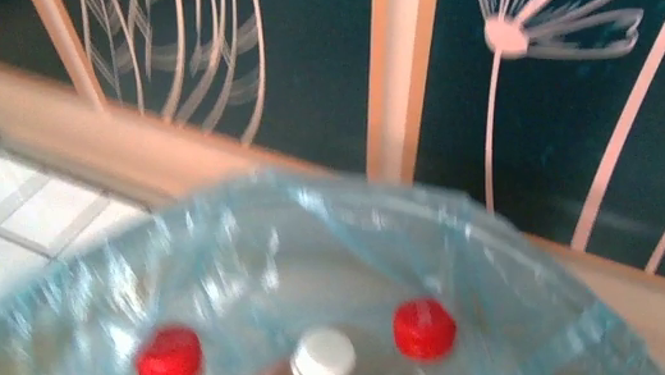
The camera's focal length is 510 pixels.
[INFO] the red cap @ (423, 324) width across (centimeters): 3.0
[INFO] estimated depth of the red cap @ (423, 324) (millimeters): 242
